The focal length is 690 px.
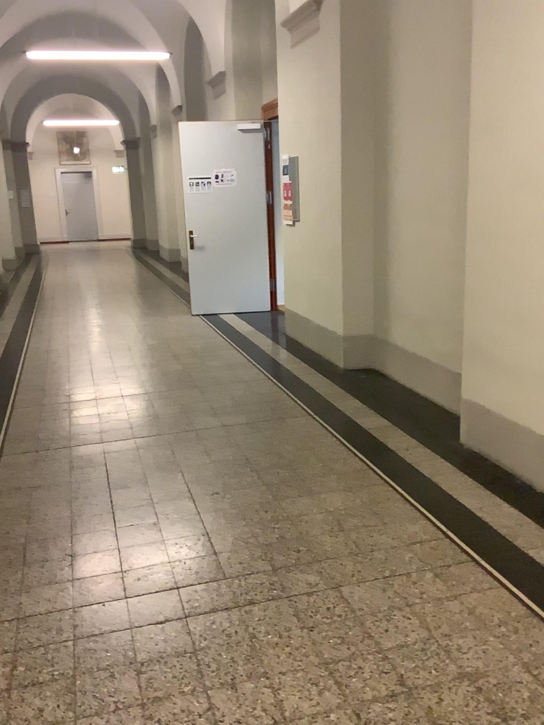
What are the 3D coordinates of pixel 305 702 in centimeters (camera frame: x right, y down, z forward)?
(10, 104, 215)

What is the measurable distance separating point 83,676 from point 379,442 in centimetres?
238

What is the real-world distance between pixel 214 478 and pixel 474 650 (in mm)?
1770

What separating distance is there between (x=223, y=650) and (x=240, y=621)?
0.17m

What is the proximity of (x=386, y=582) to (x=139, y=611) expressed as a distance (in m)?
0.96

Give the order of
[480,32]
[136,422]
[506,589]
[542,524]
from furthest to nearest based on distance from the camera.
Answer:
[136,422] > [480,32] > [542,524] > [506,589]

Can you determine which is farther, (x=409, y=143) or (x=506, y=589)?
(x=409, y=143)

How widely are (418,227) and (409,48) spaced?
123 centimetres

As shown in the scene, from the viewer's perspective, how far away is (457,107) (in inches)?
171

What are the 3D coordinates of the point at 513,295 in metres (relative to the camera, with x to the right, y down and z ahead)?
(1.24, -0.34, 3.54)

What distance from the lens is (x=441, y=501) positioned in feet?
11.2

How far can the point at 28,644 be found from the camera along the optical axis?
2.43 m

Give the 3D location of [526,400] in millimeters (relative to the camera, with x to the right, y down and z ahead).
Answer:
(1295, 192, 3542)

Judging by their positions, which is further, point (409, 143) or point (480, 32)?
point (409, 143)

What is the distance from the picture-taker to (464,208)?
13.7 feet

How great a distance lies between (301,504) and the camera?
3443 mm

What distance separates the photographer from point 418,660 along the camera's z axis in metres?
2.31

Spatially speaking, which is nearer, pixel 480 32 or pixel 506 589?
pixel 506 589

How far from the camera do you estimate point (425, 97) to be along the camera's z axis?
4614 mm

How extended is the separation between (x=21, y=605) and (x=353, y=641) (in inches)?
49.9

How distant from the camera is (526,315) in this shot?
3454 millimetres

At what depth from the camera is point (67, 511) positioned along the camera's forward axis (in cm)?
343

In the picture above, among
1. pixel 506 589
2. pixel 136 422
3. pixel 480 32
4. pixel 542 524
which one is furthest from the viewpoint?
pixel 136 422
